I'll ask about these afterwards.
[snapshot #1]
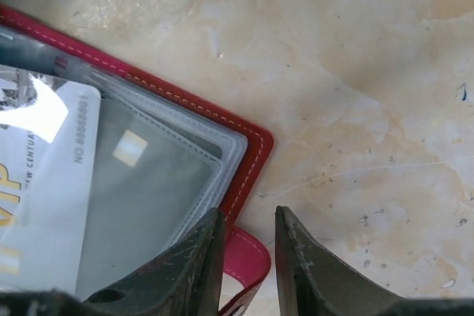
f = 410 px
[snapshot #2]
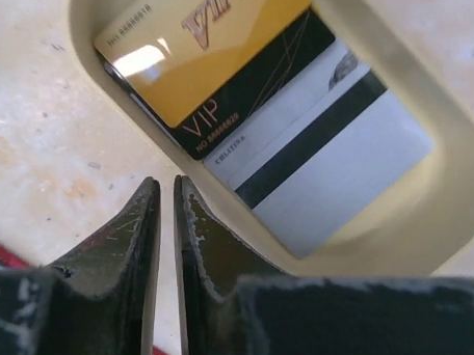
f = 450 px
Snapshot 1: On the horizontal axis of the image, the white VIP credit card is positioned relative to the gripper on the left.
